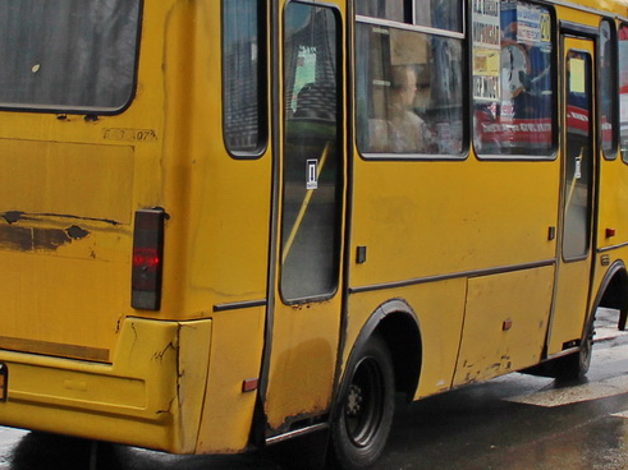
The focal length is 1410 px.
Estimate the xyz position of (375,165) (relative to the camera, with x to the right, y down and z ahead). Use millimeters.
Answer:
(322, -368, 7446)

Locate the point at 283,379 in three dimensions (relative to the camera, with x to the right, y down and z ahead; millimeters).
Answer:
(-147, 688, 6716)

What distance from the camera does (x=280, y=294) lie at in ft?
21.7

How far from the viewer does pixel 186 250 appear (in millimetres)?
5905

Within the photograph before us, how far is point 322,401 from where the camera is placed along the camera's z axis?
23.6ft

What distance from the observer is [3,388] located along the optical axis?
20.3 feet

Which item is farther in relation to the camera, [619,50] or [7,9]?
[619,50]

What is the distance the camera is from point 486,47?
8.86 metres

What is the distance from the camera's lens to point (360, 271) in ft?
24.1

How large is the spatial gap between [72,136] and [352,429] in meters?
2.63

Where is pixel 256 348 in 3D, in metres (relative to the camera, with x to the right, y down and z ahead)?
(-0.26, 0.52, 6.44)

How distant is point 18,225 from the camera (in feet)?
20.3

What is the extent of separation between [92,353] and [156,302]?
0.40 meters

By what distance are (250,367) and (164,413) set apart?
0.63 meters

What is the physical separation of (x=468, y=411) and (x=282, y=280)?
364cm

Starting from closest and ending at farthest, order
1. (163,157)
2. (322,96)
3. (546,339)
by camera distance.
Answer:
(163,157), (322,96), (546,339)

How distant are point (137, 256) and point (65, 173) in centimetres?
52

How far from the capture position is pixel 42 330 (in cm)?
615

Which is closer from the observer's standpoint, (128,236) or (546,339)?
(128,236)

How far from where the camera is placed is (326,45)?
7.03 meters

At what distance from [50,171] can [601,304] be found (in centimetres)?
633

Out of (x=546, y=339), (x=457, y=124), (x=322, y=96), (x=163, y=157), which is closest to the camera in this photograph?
(x=163, y=157)

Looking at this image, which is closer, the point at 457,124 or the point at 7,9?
the point at 7,9
